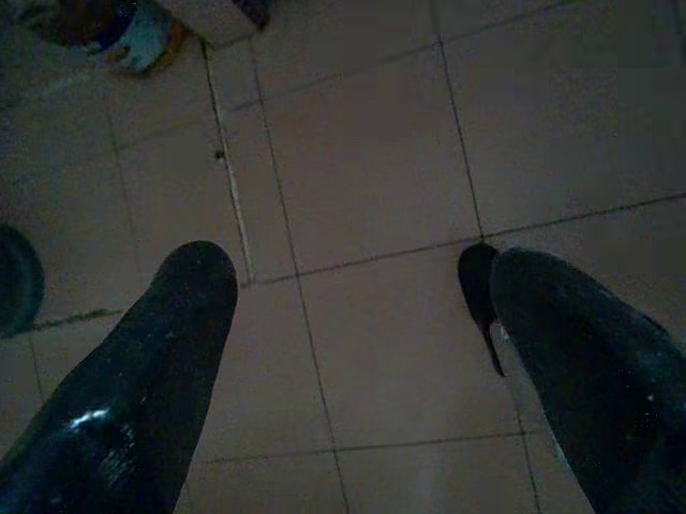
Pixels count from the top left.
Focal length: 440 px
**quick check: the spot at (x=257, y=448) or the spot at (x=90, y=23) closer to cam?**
the spot at (x=90, y=23)

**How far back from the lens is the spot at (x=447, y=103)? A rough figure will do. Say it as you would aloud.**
sixty-four centimetres

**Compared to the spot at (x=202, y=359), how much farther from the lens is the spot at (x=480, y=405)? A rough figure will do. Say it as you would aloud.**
fifty-seven centimetres

